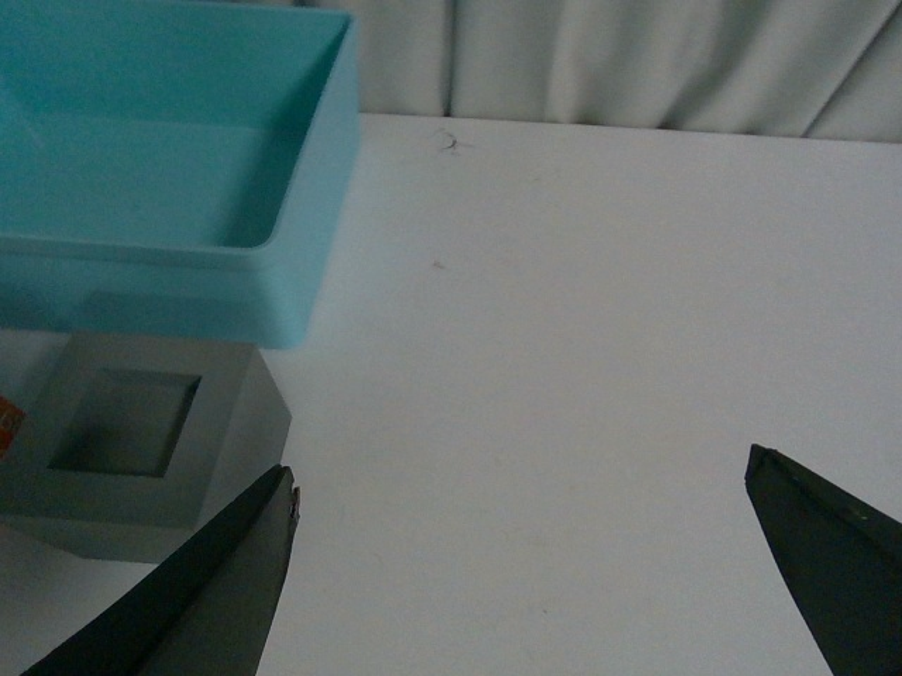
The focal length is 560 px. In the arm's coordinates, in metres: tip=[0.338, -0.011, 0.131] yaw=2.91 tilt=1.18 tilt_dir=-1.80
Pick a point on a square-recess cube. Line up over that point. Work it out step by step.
Square-recess cube: pixel (134, 444)
Spot straight below the gripper: (458, 662)
Offset right in the image ≈ -0.145 m
Offset up in the image ≈ 0.069 m
Image right, in the arm's axes = (cos(yaw), sin(yaw)) = (cos(2.91), sin(2.91)) = (-0.973, 0.230)
Image up, in the arm's axes = (-sin(yaw), cos(yaw)) = (-0.230, -0.973)
Move = offset right × image right + offset up × image up = -0.145 × (-0.973, 0.230) + 0.069 × (-0.230, -0.973) = (0.125, -0.100) m
Target = tip + move = (0.338, -0.011) + (0.125, -0.100) = (0.463, -0.111) m
Length of the move = √(0.125² + (-0.100)²) = 0.160 m
Lined up before the move (within 0.02 m)? 0.160 ≥ 0.02, so no
